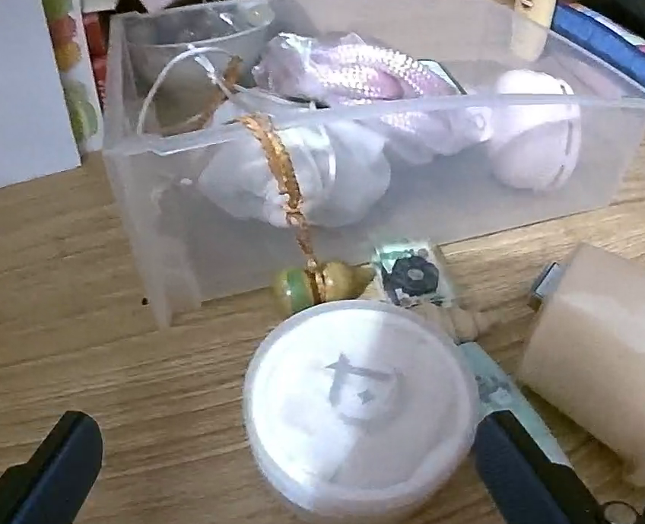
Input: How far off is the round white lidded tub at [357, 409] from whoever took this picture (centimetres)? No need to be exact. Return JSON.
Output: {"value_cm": 12}
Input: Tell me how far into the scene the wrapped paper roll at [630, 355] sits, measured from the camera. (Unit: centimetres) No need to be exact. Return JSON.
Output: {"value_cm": 11}
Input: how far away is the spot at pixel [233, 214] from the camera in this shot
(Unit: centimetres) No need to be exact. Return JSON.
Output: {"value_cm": 15}
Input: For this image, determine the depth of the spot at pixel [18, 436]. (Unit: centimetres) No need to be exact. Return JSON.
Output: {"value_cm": 13}
